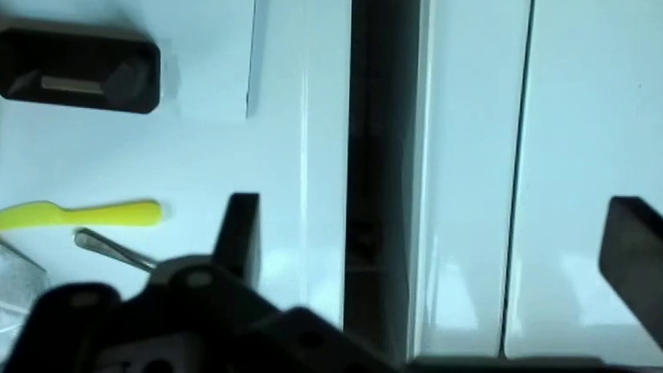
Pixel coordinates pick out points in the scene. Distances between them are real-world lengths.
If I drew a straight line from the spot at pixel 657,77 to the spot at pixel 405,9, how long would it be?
approx 9.0 in
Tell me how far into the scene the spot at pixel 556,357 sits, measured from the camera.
Roughly 25.7 in.
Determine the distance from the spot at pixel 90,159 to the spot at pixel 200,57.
Roughly 5.5 in.
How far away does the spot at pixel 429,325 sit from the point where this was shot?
About 25.1 in from the camera.
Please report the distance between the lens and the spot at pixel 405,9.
Maybe 23.8 in.
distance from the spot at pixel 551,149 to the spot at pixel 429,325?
That's roughly 8.1 in.
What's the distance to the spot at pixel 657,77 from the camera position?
Looks like 22.0 in.
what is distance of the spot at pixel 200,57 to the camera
Its depth is about 21.7 in.
